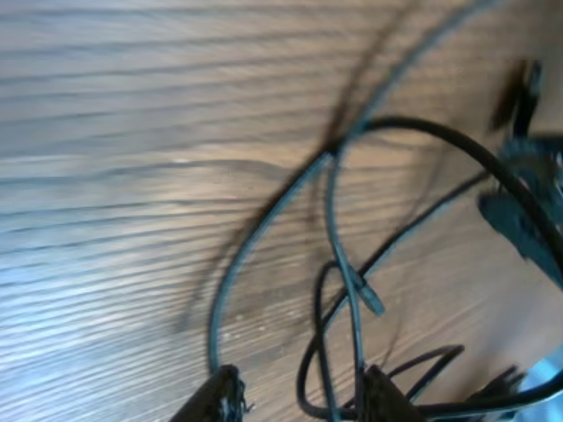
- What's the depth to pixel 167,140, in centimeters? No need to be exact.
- Roughly 14 centimeters.
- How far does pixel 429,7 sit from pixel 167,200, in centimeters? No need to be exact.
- Roughly 12 centimeters.
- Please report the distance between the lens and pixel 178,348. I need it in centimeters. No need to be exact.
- Roughly 19 centimeters.
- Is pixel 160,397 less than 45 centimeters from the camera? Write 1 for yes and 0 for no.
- 1
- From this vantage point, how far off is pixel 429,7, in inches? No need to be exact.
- Roughly 7 inches.
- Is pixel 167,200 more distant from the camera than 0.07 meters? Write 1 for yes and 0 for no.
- 1
